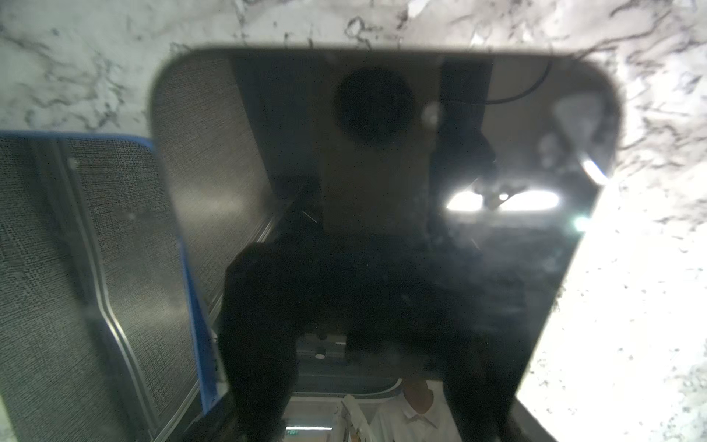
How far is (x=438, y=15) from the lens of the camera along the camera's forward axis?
7.6cm

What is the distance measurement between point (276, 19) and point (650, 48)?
0.12m

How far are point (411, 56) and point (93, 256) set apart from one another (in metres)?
0.11

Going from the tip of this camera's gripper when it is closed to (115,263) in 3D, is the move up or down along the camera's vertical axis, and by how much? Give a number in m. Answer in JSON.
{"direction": "up", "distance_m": 0.040}

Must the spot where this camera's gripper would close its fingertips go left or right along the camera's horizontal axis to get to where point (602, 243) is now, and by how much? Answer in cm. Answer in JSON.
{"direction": "right", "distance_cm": 9.0}

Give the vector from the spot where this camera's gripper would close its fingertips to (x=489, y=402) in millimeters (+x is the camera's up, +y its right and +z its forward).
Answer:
(5, 36, -25)

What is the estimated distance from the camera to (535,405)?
10.6 centimetres

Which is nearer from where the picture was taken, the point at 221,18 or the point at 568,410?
the point at 221,18

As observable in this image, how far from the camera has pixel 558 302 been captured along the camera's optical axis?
0.10 metres

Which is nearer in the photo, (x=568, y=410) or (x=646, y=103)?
(x=646, y=103)

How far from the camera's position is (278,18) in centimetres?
7.4

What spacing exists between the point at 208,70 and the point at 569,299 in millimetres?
148

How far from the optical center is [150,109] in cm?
7.8

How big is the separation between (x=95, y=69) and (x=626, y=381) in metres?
0.22

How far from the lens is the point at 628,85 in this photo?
8.2cm

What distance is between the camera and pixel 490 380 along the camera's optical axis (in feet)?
0.25

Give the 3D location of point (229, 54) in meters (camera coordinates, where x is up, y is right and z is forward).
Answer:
(0.049, -0.041, 0.075)

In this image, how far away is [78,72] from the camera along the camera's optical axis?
7.5 cm

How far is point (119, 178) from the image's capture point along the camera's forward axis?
73 mm

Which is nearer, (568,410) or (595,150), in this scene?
(595,150)

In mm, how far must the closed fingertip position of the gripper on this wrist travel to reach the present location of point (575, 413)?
98

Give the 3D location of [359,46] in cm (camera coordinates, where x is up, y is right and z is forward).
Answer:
(5.2, -0.1, 7.6)

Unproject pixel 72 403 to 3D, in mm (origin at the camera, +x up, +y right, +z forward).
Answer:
(-59, -104, 88)
